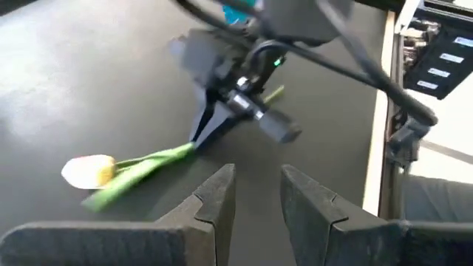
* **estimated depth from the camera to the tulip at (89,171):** 24.1 centimetres
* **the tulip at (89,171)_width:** 3.5 centimetres
